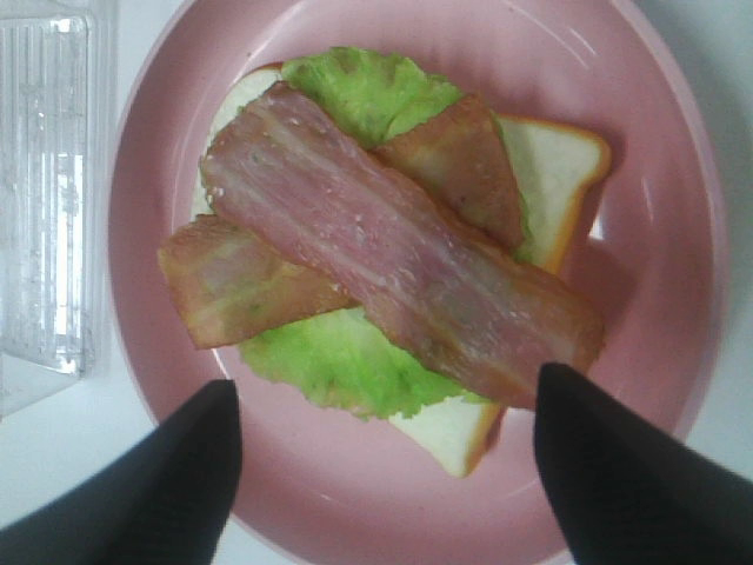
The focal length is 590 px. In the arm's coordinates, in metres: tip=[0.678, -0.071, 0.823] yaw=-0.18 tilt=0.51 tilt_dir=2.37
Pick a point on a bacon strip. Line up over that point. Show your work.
Bacon strip: at (482, 317)
Where the gripper would land: (444, 361)
Error right in the picture ≈ 0.012 m
Error up in the picture ≈ 0.013 m
Picture right, in the arm's axes = (cos(yaw), sin(yaw)) = (cos(-0.18), sin(-0.18)) = (0.984, -0.179)
Picture up, in the arm's axes = (-sin(yaw), cos(yaw)) = (0.179, 0.984)
Move = error right · picture right + error up · picture up = 0.012 · (0.984, -0.179) + 0.013 · (0.179, 0.984) = (0.014, 0.011) m
Goal = tip + move = (0.678, -0.071) + (0.014, 0.011) = (0.692, -0.060) m
Distance to move = √(0.014² + 0.011²) = 0.018 m
Already lined up (within 0.02 m)? 0.018 < 0.02, so yes
